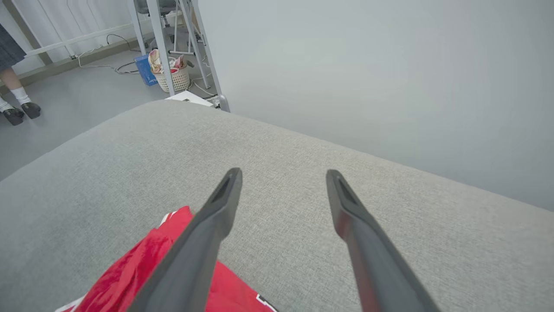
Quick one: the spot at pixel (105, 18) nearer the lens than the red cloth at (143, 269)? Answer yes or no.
No.
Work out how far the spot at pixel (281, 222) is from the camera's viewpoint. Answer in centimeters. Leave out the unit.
26.1
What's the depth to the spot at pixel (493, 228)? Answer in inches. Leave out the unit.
9.5
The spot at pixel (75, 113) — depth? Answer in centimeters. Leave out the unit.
148.3
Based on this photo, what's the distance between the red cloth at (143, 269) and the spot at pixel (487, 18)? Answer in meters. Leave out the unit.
0.558
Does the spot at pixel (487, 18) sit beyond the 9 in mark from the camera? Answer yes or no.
Yes.
